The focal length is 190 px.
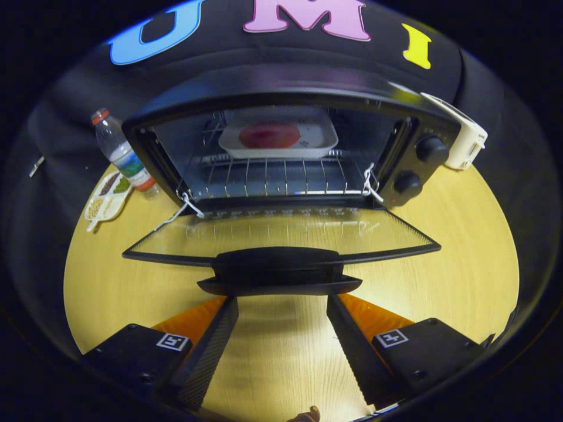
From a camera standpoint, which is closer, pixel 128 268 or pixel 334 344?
pixel 334 344

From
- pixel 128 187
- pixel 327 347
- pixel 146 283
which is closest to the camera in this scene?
pixel 327 347

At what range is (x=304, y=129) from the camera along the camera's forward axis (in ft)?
0.92

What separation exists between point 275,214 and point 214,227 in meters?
0.09

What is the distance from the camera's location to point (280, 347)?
0.528ft

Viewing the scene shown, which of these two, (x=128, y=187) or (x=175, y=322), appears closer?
(x=175, y=322)

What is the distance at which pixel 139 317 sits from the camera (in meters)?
0.17

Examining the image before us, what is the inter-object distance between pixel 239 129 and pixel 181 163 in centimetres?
13.1

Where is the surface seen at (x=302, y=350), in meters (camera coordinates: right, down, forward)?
(0.023, 0.176, 0.157)

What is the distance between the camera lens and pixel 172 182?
20.5 cm

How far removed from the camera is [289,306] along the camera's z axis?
0.19m

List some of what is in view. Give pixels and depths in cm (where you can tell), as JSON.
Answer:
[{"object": "glass door", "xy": [283, 231]}, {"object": "toaster oven", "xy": [290, 94]}, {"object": "wooden table", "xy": [460, 264]}, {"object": "wire rack", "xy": [278, 179]}, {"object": "white tray", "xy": [278, 139], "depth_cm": 26.6}, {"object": "clear plastic bottle", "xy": [122, 153]}]

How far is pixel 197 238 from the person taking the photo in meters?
0.24

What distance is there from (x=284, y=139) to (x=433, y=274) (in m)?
0.32

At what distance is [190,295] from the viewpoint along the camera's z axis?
196 millimetres

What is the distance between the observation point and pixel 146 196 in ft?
0.94

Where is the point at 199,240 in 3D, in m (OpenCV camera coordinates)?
(-0.112, 0.044, 0.243)

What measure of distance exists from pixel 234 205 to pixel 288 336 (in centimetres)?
19.1
